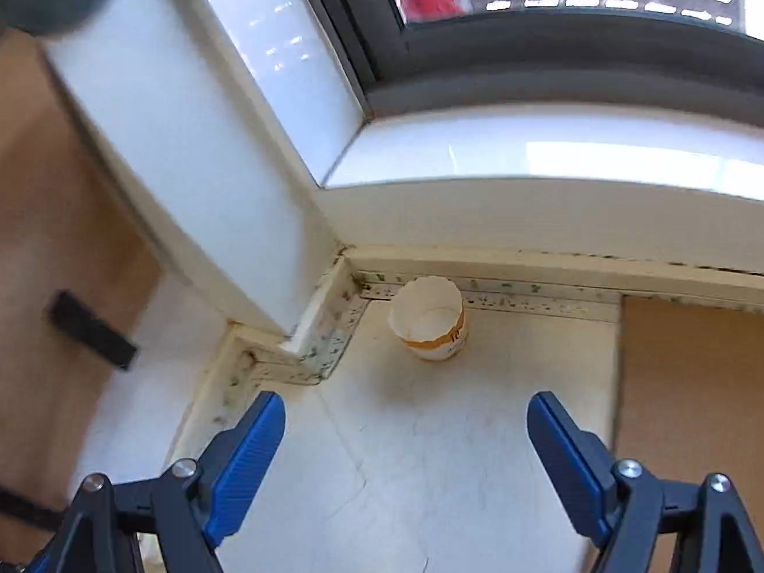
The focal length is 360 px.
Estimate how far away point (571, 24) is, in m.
0.217
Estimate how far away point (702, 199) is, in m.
0.166
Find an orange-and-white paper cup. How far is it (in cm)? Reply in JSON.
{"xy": [428, 311], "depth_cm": 26.3}
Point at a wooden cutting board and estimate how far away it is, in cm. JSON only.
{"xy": [701, 374], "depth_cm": 19.0}
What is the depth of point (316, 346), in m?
0.305
